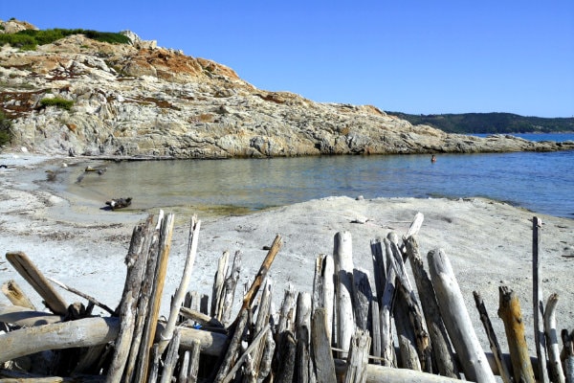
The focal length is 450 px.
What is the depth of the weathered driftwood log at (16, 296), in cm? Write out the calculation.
Endpoints: (8, 280), (32, 309)
Actual size ~ 33.6 cm
Apparent size = sqrt((32 - 8)**2 + (309 - 280)**2) = 38 px
Distance = focal length * actual size / apparent size = 450 * 33.6 / 38 = 397.9 cm
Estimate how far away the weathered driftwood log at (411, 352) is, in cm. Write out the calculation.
Endpoints: (402, 334), (410, 369)
Actual size ~ 27.9 cm
Apparent size = sqrt((410 - 402)**2 + (369 - 334)**2) = 36 px
Distance = focal length * actual size / apparent size = 450 * 27.9 / 36 = 348.8 cm
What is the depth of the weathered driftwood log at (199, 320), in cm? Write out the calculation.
Endpoints: (179, 312), (225, 330)
Actual size ~ 41.0 cm
Apparent size = sqrt((225 - 179)**2 + (330 - 312)**2) = 49 px
Distance = focal length * actual size / apparent size = 450 * 41.0 / 49 = 376.5 cm
